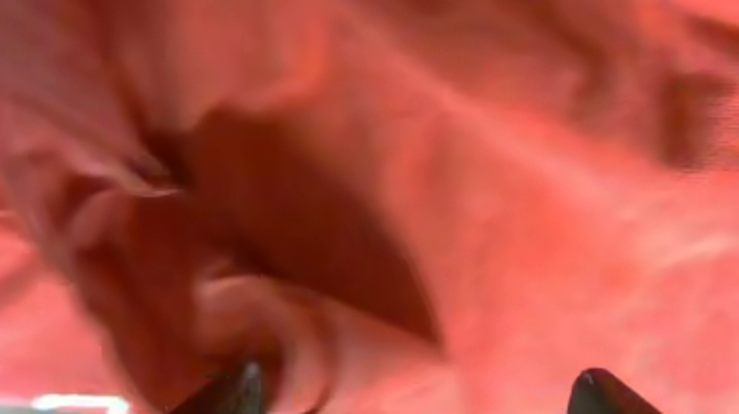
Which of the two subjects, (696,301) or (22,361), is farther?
(22,361)

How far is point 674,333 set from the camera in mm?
169

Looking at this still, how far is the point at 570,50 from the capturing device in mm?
145

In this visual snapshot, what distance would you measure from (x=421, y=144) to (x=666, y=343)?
0.085 m

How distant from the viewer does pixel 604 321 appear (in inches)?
6.79

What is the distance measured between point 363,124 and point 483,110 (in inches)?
1.25

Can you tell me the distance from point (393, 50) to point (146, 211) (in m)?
0.084

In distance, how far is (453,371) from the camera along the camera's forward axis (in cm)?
18.6

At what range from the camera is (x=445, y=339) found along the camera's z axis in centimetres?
18.3

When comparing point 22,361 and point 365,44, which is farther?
point 22,361

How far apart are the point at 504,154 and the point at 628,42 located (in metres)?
0.039

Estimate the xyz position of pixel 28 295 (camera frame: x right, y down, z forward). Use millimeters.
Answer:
(-119, 31, 237)

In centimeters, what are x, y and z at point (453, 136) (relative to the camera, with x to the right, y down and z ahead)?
(2.1, -1.8, 15.9)

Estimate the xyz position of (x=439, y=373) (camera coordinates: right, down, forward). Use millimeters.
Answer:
(20, 47, 186)

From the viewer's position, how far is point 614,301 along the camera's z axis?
0.555 feet

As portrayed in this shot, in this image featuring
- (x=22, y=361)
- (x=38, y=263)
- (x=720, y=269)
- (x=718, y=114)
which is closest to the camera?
(x=718, y=114)

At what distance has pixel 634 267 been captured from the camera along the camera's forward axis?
16.3 cm

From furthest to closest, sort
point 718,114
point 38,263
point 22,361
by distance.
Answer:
point 22,361, point 38,263, point 718,114

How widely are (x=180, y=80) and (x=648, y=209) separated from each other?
0.122 metres

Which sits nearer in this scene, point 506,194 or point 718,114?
point 718,114

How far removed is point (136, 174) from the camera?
0.593 ft

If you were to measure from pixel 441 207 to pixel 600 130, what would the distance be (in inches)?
1.79

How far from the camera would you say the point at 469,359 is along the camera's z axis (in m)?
0.184
